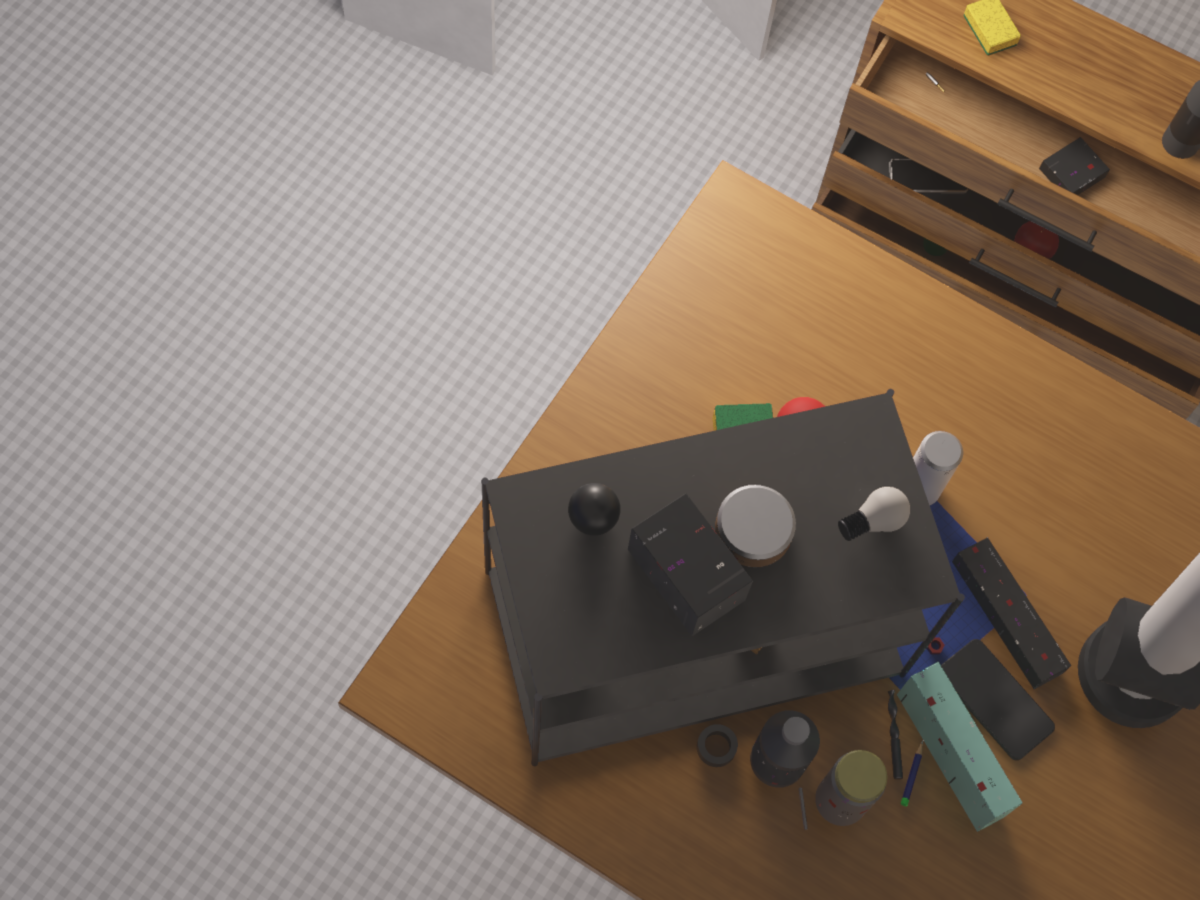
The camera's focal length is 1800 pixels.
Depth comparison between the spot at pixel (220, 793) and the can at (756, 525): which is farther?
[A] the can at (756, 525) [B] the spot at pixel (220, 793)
B

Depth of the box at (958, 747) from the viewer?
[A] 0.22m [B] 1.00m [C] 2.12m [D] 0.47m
C

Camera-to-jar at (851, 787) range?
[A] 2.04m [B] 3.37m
A

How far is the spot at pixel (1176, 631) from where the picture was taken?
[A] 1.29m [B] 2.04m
B

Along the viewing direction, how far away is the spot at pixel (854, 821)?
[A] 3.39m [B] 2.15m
B

